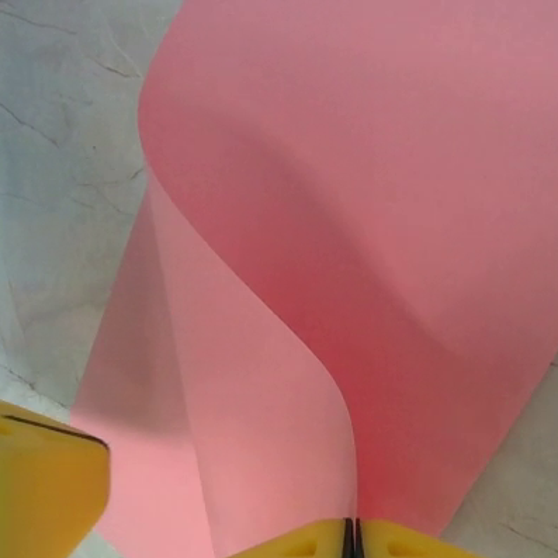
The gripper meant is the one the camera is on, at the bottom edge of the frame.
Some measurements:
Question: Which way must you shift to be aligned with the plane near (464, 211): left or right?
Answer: Right.

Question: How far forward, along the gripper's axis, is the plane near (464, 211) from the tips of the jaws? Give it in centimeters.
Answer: Roughly 3 centimeters.

